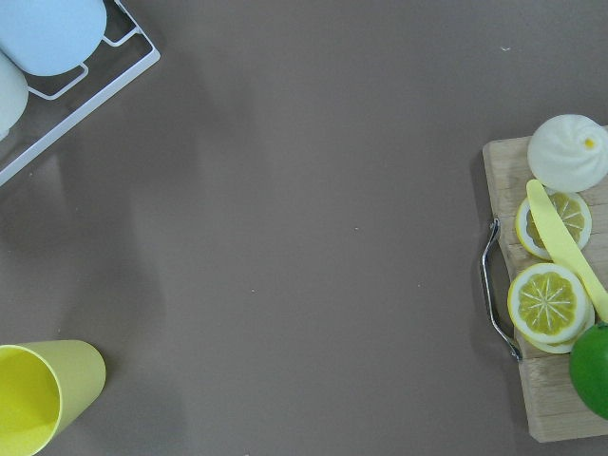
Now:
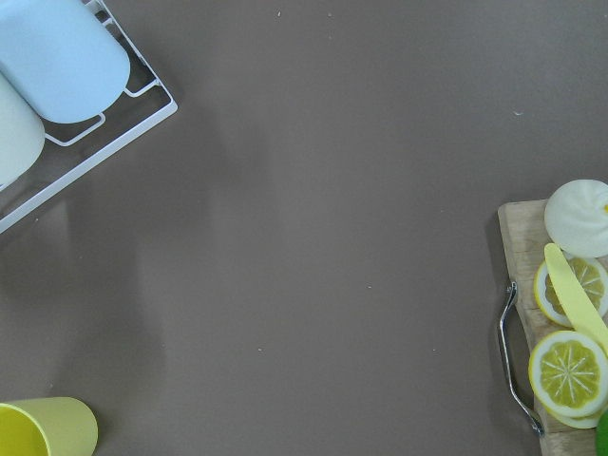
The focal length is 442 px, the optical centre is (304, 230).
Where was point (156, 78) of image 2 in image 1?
[136, 26]
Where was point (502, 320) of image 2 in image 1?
[484, 255]
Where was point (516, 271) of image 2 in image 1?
[499, 207]
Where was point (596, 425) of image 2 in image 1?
[570, 350]
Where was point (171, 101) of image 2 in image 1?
[153, 49]
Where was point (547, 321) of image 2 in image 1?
[528, 255]
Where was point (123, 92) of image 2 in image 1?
[103, 41]
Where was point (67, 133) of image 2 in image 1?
[52, 86]
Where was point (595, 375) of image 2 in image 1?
[571, 304]
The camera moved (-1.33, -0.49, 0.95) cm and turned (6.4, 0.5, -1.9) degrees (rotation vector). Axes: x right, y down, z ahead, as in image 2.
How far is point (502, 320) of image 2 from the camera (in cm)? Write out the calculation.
In image 1: (484, 255)
Lens distortion: small
Corrected for the turn = (484, 255) rotated by (-6.4, -0.5, 1.9) degrees = (480, 311)
Disparity in x = 480 - 502 = -22 px
Pixels from centre = 480 - 304 = 176 px
Depth = (focal length * move right - pixels from centre * move ahead) / disparity = (442 * (-1.33) - 176 * 0.95) / (-22) = (-587.86 - 167.2) / (-22) = -755.06 / (-22) = 34.3 cm
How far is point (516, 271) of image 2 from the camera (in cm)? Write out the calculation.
In image 1: (499, 207)
Lens distortion: small
Corrected for the turn = (499, 207) rotated by (-6.4, -0.5, 1.9) degrees = (494, 263)
Disparity in x = 494 - 516 = -22 px
Pixels from centre = 494 - 304 = 190 px
Depth = (focal length * move right - pixels from centre * move ahead) / disparity = (442 * (-1.33) - 190 * 0.95) / (-22) = (-587.86 - 180.5) / (-22) = -768.36 / (-22) = 34.9 cm
